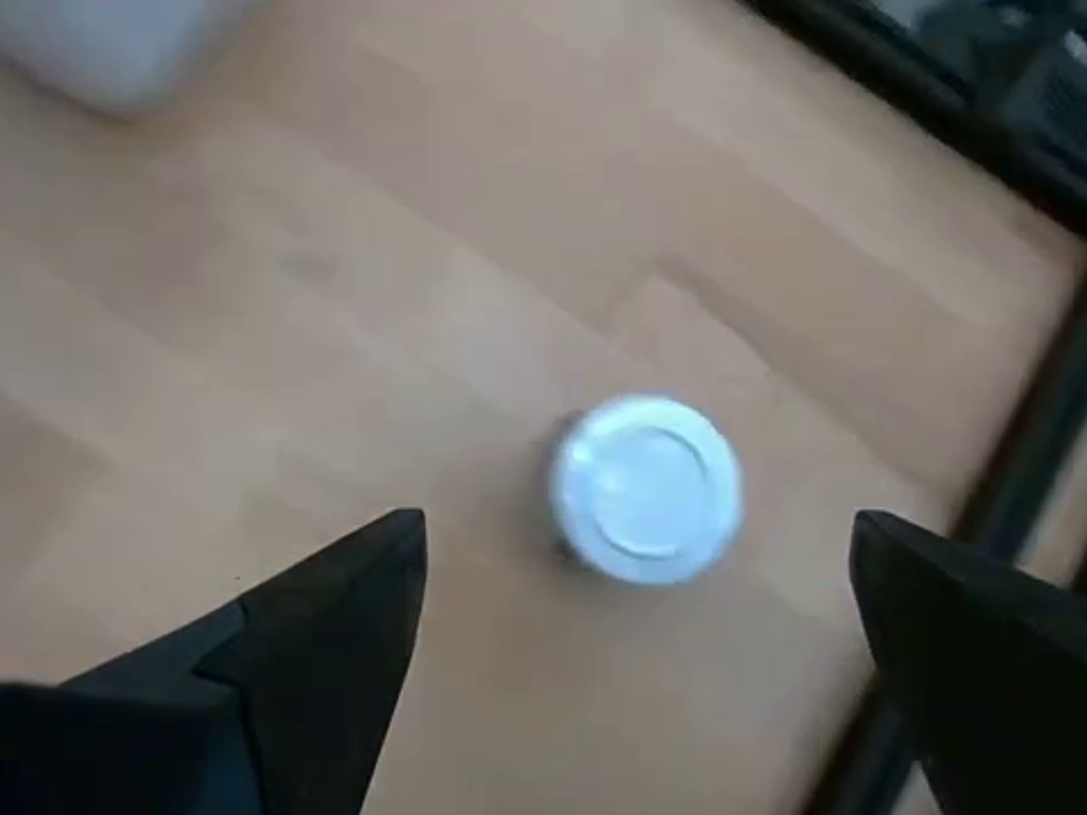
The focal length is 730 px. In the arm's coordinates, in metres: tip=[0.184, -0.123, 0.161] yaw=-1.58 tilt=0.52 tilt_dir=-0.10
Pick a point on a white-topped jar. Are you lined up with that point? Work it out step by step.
White-topped jar: pixel (648, 490)
Where the gripper would land: (601, 534)
Error right in the picture ≈ 0.011 m
Error up in the picture ≈ 0.010 m
Picture right, in the arm's axes = (cos(yaw), sin(yaw)) = (cos(-1.58), sin(-1.58)) = (-0.009, -1.000)
Picture up, in the arm's axes = (-sin(yaw), cos(yaw)) = (1.000, -0.009)
Move = error right × picture right + error up × picture up = 0.011 × (-0.009, -1.000) + 0.010 × (1.000, -0.009) = (0.010, -0.011) m
New position = tip + move = (0.184, -0.123) + (0.010, -0.011) = (0.194, -0.134) m
Distance to move = √(0.010² + (-0.011)²) = 0.015 m
Lined up (within 0.02 m)? 0.015 < 0.02, so yes
